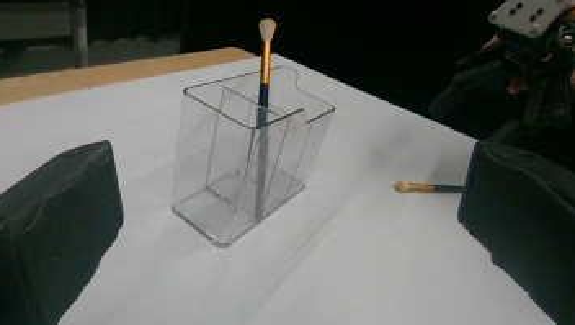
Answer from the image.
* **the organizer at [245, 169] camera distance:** 0.22 m
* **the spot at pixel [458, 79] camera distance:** 0.42 m
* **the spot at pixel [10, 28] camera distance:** 1.43 m
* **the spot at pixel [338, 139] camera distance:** 0.47 m
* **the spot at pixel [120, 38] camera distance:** 2.37 m
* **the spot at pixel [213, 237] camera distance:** 0.26 m
